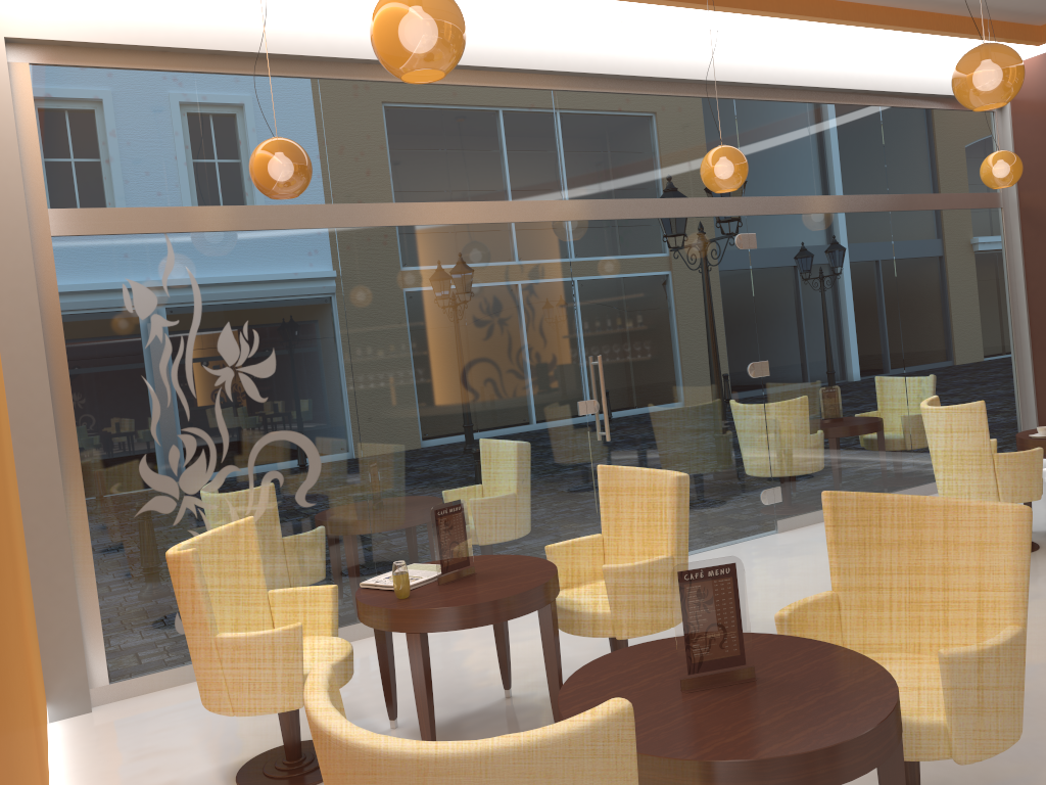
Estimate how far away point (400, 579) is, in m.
3.65
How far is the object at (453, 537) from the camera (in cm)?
390.4
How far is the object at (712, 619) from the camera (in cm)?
240.4
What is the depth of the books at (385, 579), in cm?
399.0
